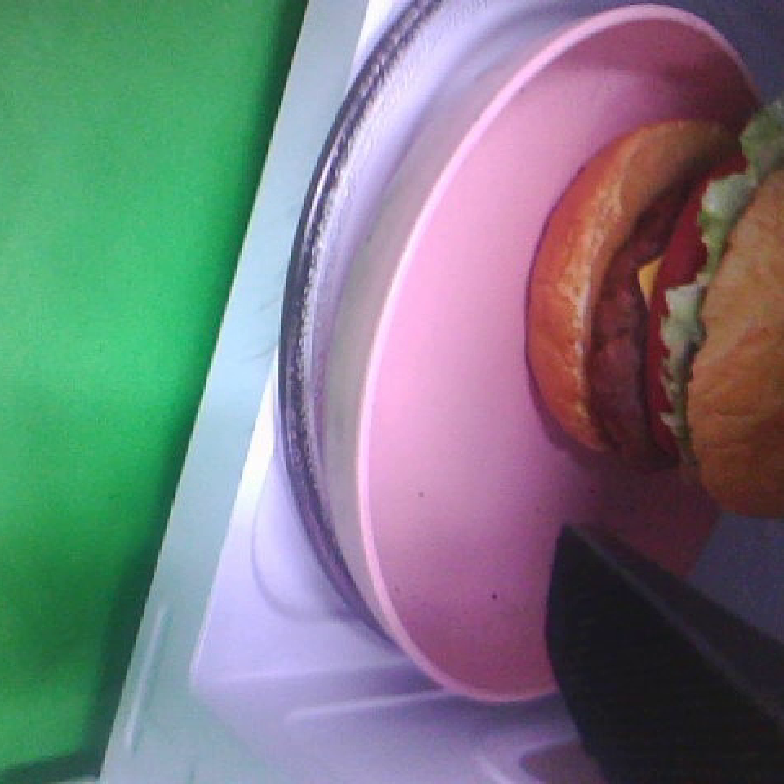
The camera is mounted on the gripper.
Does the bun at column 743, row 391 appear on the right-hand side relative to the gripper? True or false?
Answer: True
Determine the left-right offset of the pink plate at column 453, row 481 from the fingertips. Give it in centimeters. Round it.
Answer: Right 5 centimeters
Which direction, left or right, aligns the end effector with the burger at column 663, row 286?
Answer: Right
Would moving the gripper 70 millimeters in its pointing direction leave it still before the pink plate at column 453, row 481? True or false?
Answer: True
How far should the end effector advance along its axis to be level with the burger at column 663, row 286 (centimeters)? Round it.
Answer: ~10 centimeters
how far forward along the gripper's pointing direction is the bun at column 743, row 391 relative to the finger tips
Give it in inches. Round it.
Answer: ~3 inches
